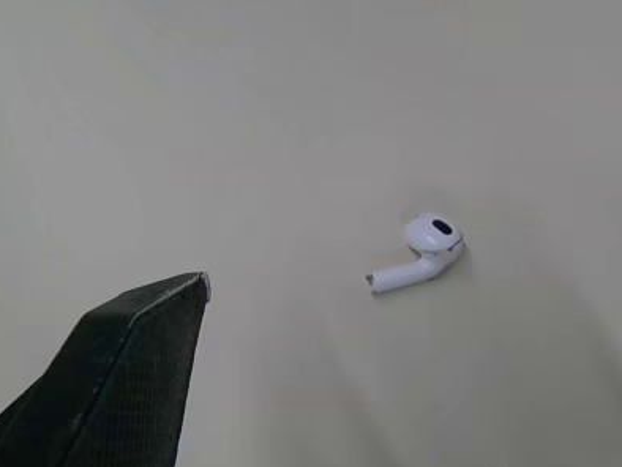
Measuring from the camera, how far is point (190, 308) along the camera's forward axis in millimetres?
97

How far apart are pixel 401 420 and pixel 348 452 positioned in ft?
0.051

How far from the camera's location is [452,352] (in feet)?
0.521

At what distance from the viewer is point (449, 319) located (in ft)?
0.529

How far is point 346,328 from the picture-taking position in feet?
0.535

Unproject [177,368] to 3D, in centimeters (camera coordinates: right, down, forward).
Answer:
(-1.9, 1.9, 9.1)

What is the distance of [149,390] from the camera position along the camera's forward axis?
0.079 meters

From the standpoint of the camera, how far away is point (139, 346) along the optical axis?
3.03 inches

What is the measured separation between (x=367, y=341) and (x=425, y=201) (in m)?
0.042

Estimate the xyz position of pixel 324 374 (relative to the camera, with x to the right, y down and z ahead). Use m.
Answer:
(0.004, 0.036, 0.160)

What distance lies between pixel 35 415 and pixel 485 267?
4.87 inches

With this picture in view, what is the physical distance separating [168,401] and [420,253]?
0.092 m

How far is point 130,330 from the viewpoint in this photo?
7.6cm

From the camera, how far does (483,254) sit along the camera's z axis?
0.541ft

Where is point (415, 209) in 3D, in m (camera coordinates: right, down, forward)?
(0.030, -0.007, 0.171)

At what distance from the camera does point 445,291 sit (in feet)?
0.536
